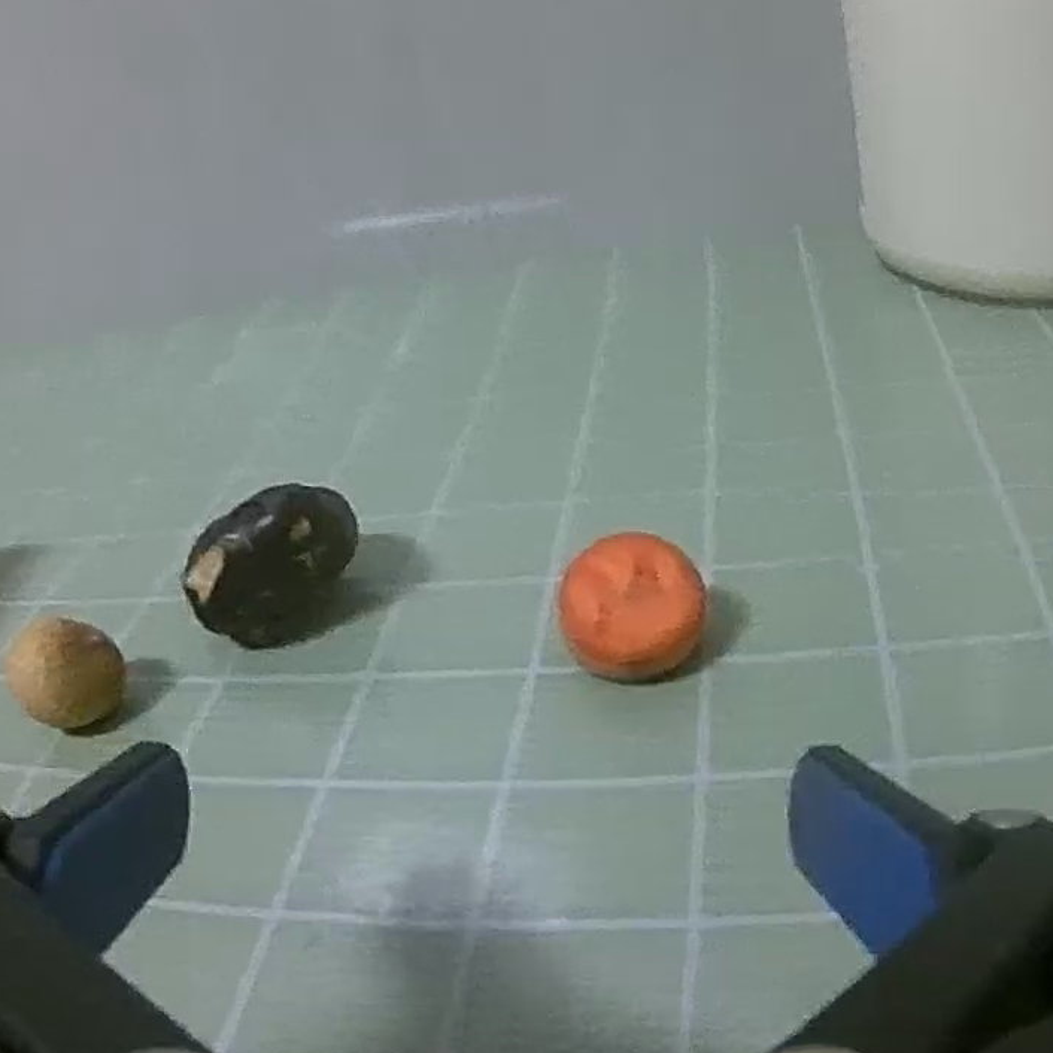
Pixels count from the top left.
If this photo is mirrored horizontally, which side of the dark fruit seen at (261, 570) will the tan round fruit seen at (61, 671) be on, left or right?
Right
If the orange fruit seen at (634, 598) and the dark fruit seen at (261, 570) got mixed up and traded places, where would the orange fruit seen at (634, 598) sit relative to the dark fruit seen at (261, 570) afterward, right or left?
Left
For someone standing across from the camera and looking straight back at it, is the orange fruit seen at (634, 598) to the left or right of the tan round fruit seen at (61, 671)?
Left
